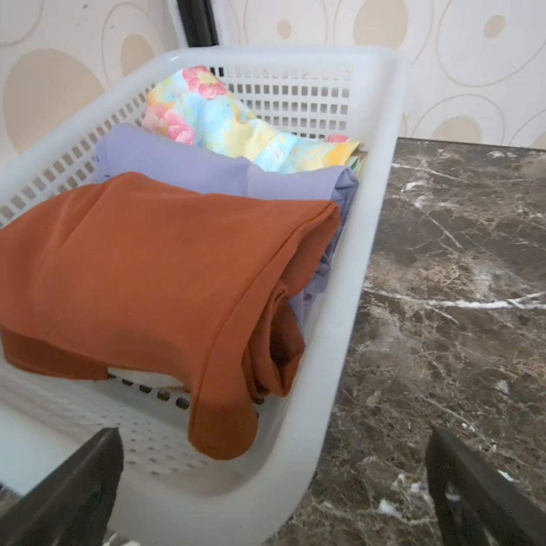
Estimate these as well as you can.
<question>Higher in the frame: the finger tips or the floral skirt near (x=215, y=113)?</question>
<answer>the floral skirt near (x=215, y=113)</answer>
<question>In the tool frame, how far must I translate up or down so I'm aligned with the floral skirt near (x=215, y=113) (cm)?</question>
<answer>up 8.3</answer>
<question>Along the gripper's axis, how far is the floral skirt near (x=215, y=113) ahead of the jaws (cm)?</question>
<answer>25.1</answer>
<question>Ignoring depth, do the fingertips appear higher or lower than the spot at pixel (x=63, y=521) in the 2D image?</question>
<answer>higher</answer>
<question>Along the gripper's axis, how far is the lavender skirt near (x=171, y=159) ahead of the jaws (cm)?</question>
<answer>19.3</answer>
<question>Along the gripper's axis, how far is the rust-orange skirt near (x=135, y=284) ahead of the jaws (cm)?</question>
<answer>6.9</answer>
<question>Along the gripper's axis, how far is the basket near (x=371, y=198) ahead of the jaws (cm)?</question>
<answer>9.5</answer>
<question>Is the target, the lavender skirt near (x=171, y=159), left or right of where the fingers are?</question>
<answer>left</answer>
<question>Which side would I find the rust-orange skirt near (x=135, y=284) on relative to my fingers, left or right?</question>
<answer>left</answer>
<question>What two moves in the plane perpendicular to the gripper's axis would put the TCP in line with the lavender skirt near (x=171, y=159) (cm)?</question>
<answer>left 8.1; up 5.3</answer>
